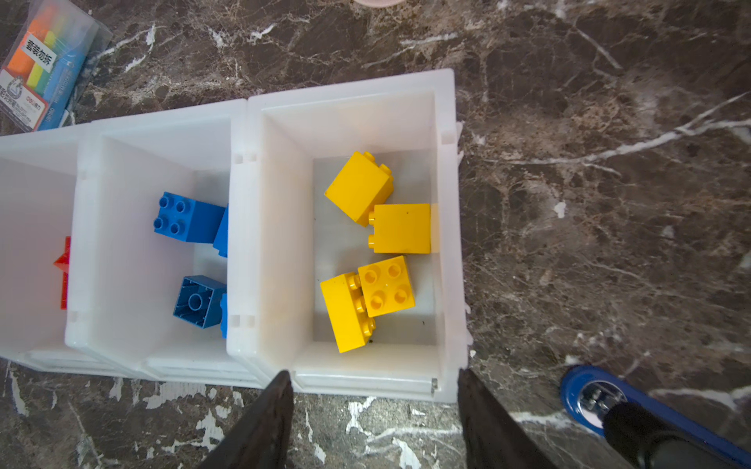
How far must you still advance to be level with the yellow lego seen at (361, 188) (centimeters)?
11.9 cm or so.

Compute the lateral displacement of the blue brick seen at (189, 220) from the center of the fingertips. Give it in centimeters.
Best guess: 14.1 cm to the left.

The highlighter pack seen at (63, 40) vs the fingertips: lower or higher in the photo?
The highlighter pack seen at (63, 40) is higher in the photo.

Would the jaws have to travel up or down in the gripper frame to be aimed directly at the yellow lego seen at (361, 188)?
The gripper should go up.

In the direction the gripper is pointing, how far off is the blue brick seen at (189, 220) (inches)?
5.0 in more.

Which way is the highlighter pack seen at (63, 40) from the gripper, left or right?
For the highlighter pack seen at (63, 40), it's left.

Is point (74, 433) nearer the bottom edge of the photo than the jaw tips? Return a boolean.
True.

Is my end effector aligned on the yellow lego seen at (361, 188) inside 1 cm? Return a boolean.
False

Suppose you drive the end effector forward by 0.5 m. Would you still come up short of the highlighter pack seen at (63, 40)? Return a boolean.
False

